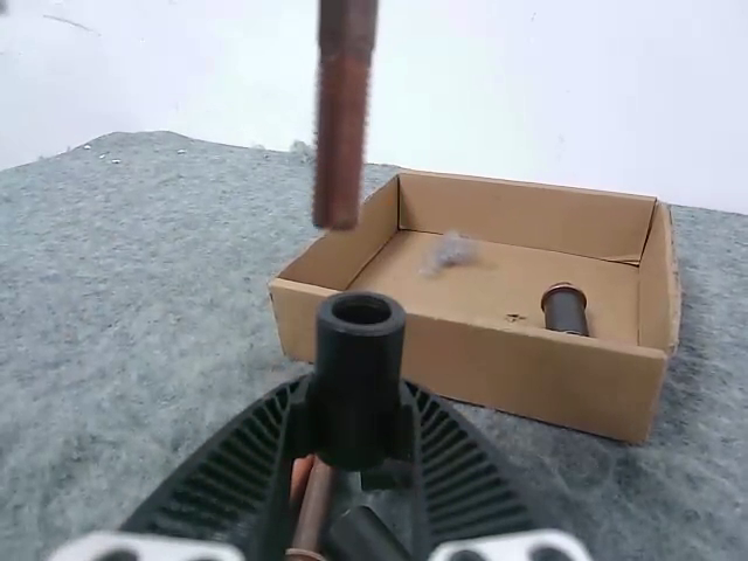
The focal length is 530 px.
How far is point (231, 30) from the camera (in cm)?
50.6
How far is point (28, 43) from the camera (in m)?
0.671
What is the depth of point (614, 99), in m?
0.368
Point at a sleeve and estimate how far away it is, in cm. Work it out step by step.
Position in the image: (359, 368)
Endpoints: (349, 470), (361, 292)
Span in pixels = √((361 − 349)² + (470 − 292)²) = 178 px
Physical span ≈ 3.9 cm
Depth = focal length × physical span / span in pixels = 530 × 3.9 / 178 = 11.6 cm
